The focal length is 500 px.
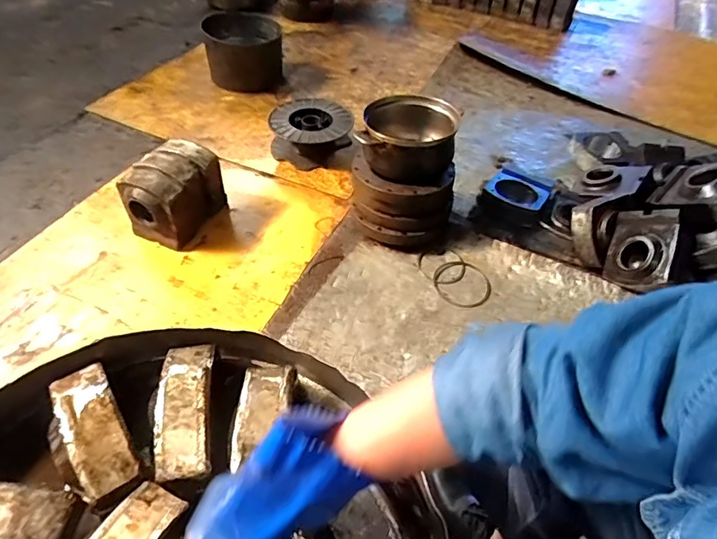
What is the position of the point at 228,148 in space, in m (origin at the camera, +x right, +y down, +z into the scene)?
(-0.400, -0.372, 1.544)

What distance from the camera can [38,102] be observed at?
5.549 feet

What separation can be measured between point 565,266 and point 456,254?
268 millimetres

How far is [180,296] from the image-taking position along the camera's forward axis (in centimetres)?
117.4

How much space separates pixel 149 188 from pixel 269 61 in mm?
788

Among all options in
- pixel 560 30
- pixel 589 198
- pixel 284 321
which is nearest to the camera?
pixel 284 321

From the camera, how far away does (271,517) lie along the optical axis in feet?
1.271

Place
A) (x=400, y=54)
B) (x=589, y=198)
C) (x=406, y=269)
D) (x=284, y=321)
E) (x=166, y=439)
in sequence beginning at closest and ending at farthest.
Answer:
(x=166, y=439)
(x=284, y=321)
(x=406, y=269)
(x=589, y=198)
(x=400, y=54)

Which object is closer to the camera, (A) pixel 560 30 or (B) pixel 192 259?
(B) pixel 192 259

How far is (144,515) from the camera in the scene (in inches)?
19.90

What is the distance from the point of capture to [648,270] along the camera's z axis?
3.868 feet

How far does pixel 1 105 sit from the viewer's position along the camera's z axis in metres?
1.731

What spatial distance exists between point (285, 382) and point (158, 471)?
0.162 metres

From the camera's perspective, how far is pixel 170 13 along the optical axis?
2.344m

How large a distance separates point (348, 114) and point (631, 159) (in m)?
0.858

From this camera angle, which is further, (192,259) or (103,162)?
(103,162)

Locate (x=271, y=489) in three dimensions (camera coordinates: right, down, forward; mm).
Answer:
(-65, 164, 378)

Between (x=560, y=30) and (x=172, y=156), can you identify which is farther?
(x=560, y=30)

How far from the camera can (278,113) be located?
151.2 cm

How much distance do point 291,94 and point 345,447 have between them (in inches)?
61.27

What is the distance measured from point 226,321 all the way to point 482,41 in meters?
1.573

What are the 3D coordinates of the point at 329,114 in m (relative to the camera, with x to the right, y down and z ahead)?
(-0.086, -0.465, 1.509)

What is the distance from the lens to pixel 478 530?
76.6cm
